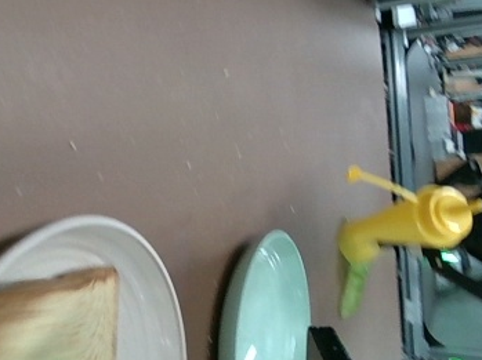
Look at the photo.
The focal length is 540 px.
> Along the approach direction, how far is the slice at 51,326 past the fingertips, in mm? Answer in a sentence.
In the pointing direction, the distance still to close between the jaws and the slice at 51,326 is 49 millimetres.
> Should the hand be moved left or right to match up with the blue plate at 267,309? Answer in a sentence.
The blue plate at 267,309 lies to the gripper's right.
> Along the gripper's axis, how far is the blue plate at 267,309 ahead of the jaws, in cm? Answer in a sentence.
To be level with the blue plate at 267,309, the gripper must still advance 34.8 centimetres.
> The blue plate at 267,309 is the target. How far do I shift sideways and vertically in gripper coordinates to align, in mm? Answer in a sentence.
In the gripper's own frame, pointing the fingers straight at the blue plate at 267,309 calls for a shift of 91 millimetres to the right and 140 millimetres down.
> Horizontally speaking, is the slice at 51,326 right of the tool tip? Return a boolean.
False
